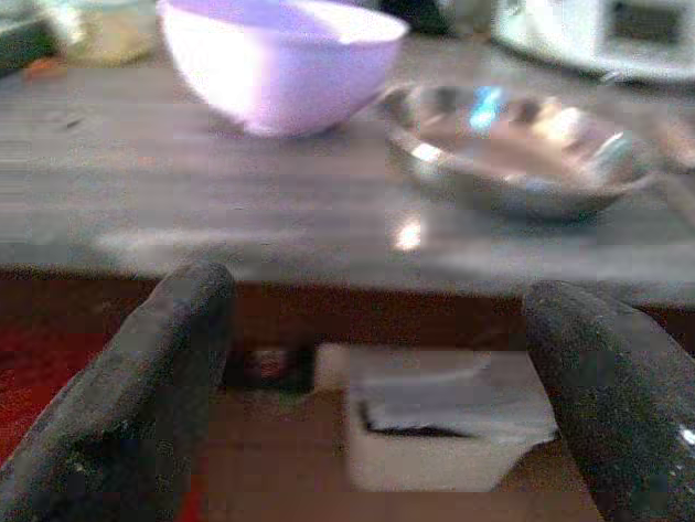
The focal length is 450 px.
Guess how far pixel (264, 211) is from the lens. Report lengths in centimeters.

21.2

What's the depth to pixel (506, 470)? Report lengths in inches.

31.5

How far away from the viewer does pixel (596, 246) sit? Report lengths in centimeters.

22.3

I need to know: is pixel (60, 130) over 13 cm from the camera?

Yes

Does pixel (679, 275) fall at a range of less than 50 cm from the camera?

Yes

